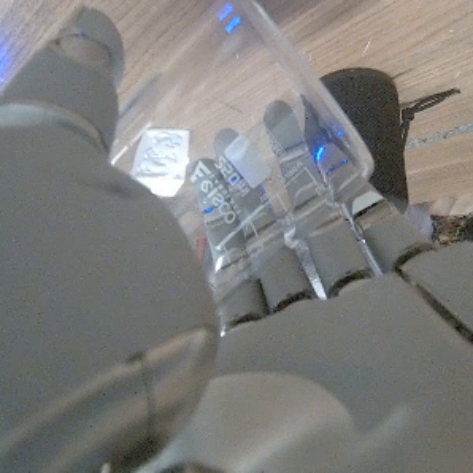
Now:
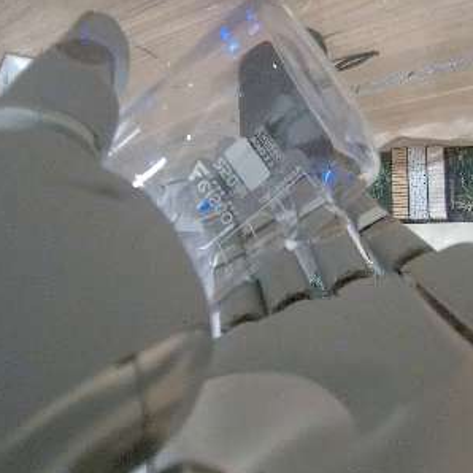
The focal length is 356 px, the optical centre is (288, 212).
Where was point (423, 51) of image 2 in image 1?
out of view
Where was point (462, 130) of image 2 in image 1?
out of view
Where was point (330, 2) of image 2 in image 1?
[390, 39]
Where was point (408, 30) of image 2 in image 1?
out of view
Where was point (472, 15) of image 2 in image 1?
out of view
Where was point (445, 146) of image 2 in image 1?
out of view
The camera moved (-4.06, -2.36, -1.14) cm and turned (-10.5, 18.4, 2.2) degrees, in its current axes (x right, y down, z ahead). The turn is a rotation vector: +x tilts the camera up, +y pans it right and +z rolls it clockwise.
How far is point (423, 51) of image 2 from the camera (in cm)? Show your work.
Match in image 1: out of view, so can't triangulate
Depth by eye: about 33.4 cm
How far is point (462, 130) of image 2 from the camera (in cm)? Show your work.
Match in image 1: out of view, so can't triangulate
Depth by eye: about 61.8 cm
